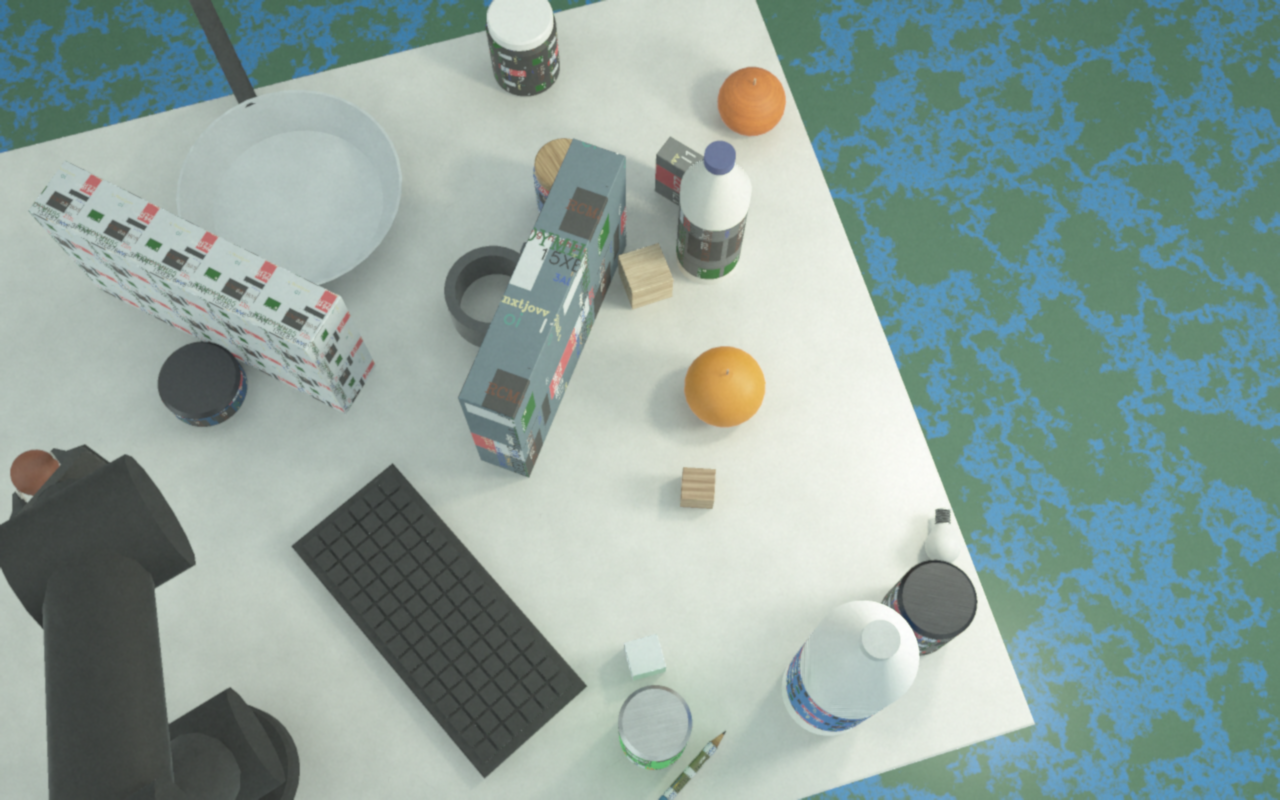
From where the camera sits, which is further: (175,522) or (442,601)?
(442,601)

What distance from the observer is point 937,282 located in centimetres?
219.2

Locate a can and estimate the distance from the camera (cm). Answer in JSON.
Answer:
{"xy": [934, 603], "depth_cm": 125.2}

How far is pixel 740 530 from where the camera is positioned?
138.6cm

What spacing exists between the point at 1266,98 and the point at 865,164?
695 millimetres

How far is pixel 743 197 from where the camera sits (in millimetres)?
1324

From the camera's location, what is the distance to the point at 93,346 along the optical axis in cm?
144.7

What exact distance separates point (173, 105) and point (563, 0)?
0.682 m

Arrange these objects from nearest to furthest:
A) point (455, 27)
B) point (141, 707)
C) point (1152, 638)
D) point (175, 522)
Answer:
point (141, 707)
point (175, 522)
point (1152, 638)
point (455, 27)

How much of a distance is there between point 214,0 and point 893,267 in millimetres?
1247

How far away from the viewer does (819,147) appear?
2.271 m

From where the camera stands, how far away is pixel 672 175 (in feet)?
4.755

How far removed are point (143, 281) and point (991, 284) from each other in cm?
136.0

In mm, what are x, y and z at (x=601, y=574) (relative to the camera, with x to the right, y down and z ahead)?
(-39, 175, 1371)

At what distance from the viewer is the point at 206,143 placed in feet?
4.870

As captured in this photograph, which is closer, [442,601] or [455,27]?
[442,601]

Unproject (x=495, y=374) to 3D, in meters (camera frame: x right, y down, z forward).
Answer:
(-0.130, -0.023, 1.228)

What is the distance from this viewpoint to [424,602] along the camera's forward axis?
4.418 feet
